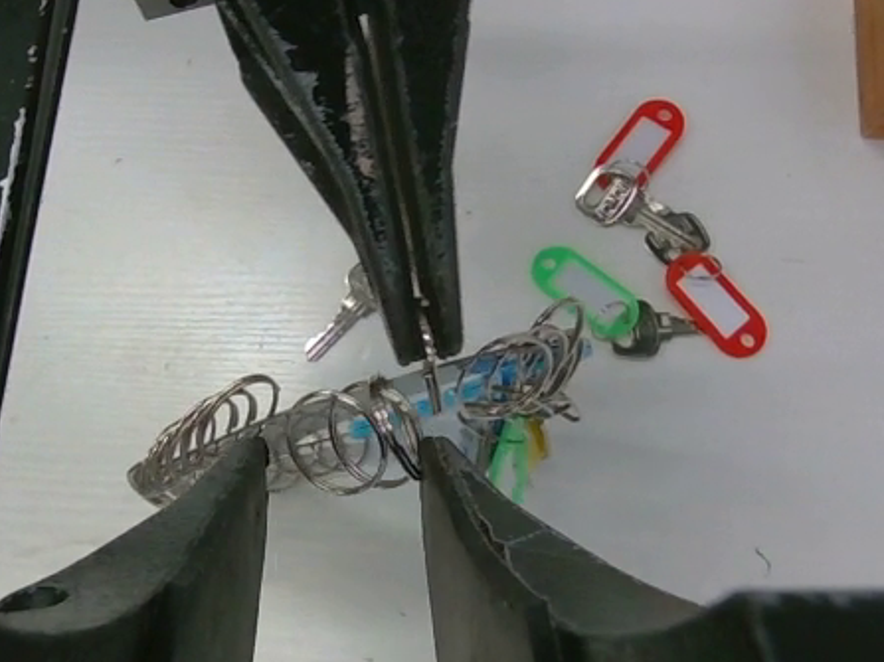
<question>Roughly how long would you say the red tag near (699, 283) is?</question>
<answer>Maybe 4.8 centimetres.</answer>
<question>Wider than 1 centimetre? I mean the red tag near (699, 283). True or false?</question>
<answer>True</answer>
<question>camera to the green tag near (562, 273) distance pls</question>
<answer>I'd say 31.9 centimetres.</answer>
